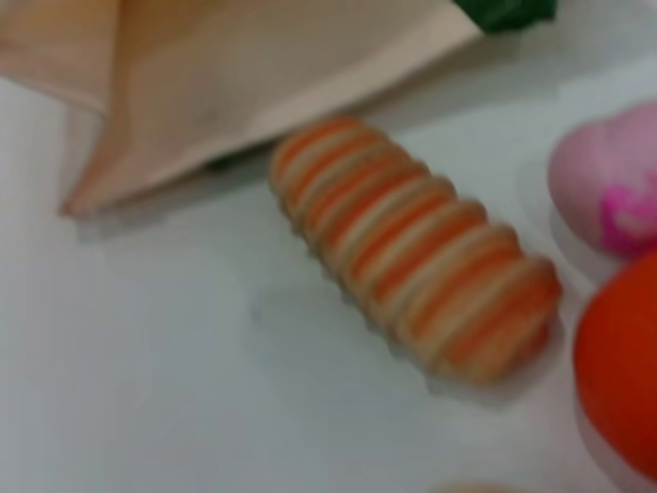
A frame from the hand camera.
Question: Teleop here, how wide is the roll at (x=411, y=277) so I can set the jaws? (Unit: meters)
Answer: 0.061

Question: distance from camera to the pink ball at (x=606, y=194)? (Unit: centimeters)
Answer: 22.9

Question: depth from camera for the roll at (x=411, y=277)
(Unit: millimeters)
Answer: 230

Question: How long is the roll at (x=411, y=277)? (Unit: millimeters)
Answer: 143

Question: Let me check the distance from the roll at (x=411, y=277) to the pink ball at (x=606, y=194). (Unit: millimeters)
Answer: 77

